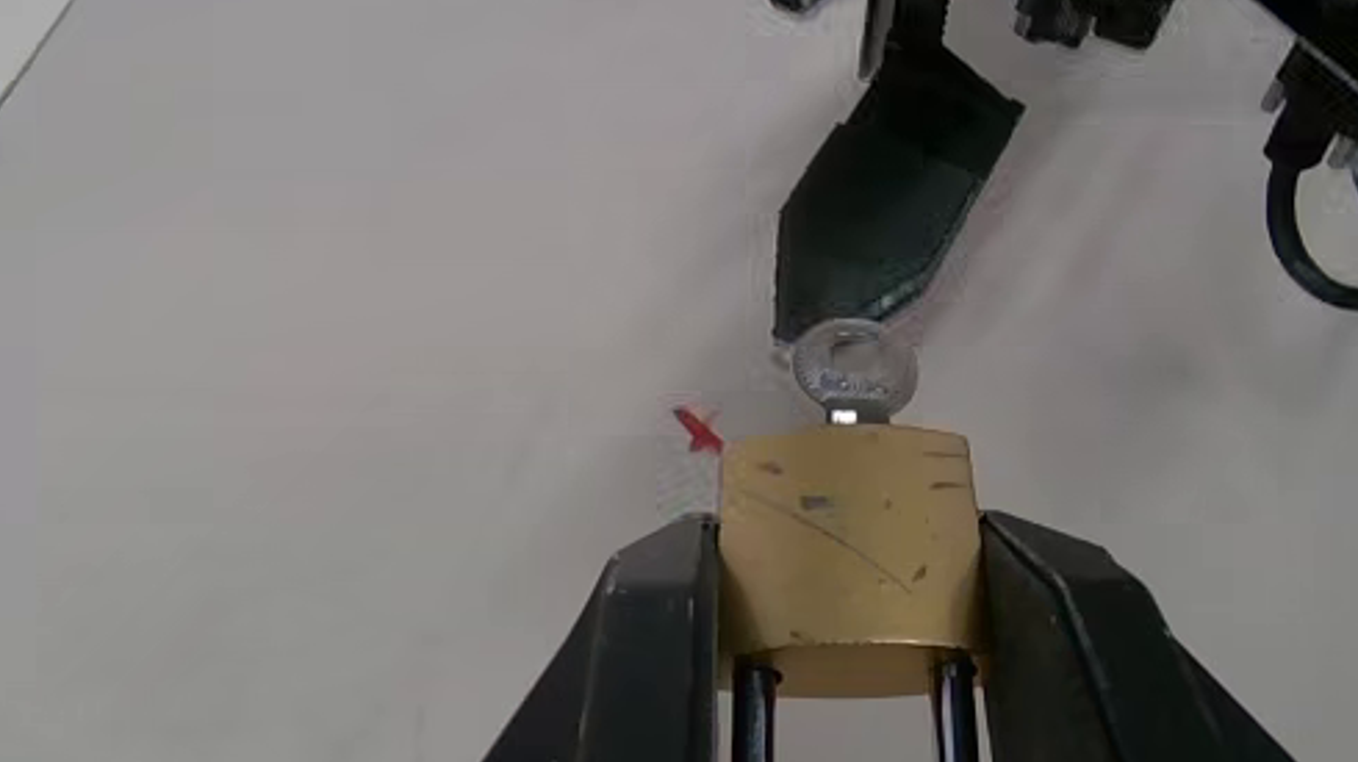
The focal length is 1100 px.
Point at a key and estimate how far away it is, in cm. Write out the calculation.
Position in the image: (841, 369)
Edge pixels: (794, 369), (918, 369)
Apparent size = 918 - 794 = 124 px
Real size ≈ 1.4 cm
Depth = focal length * real size / apparent size = 1100 * 1.4 / 124 = 12.4 cm
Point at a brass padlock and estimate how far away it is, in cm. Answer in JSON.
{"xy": [846, 552], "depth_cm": 9.5}
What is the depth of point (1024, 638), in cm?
8.6
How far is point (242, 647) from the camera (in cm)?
21.9
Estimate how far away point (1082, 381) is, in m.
0.25
